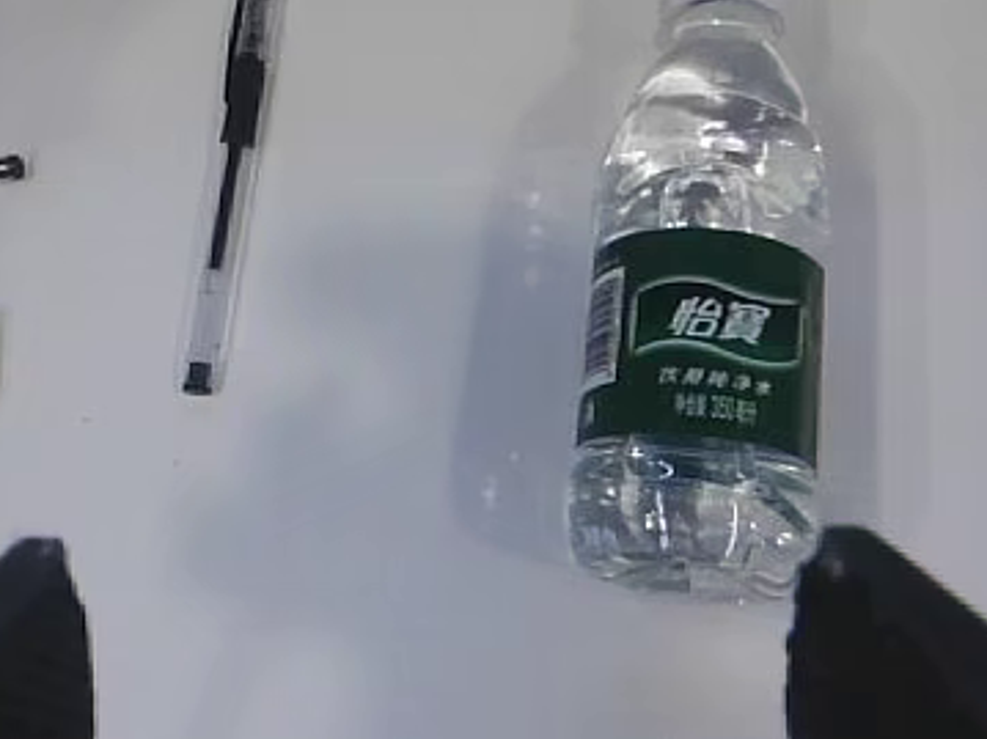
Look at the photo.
Is the bottle @ [710, 328] at a distance of less than 10 in from the tips of the gripper fingers? Answer yes or no.

yes

